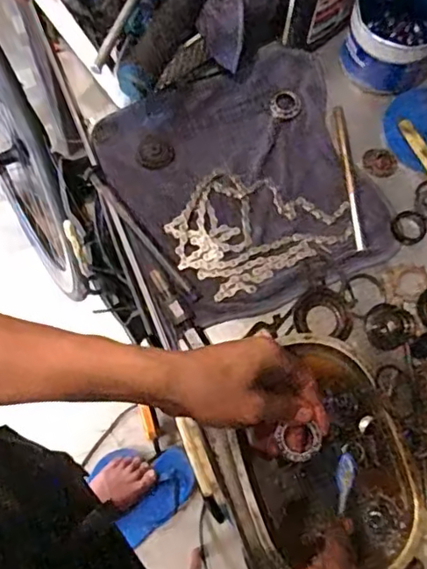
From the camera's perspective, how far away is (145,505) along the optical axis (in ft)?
4.196

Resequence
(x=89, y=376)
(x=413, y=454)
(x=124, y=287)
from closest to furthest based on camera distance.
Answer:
(x=89, y=376)
(x=413, y=454)
(x=124, y=287)

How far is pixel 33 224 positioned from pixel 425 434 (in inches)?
39.04

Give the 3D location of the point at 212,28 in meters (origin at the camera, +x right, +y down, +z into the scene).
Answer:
(-0.001, -0.264, 0.586)

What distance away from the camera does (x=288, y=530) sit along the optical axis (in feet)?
1.751

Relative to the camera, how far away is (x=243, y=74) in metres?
0.658

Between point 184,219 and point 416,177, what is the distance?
0.853ft

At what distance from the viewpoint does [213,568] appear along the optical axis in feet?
4.178

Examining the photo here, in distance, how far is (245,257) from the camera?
59.5 centimetres

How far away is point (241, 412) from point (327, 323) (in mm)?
192

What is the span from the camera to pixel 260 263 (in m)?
0.594

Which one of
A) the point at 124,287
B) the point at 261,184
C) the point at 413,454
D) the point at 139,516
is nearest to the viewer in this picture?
the point at 413,454

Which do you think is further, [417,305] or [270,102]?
[270,102]

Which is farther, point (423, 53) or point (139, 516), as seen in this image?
point (139, 516)

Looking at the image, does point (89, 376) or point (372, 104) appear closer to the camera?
point (89, 376)

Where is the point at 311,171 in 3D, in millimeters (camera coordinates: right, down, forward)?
(108, -125, 634)

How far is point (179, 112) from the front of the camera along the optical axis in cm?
63.7

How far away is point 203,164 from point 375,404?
0.997ft

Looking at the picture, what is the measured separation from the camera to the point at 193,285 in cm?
57.9

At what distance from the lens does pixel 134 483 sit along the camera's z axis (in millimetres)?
1298

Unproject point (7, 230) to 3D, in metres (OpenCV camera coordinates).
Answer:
(-0.543, -0.143, 1.494)

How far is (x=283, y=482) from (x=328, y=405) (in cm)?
8.4

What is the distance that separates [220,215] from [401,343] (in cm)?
22.3
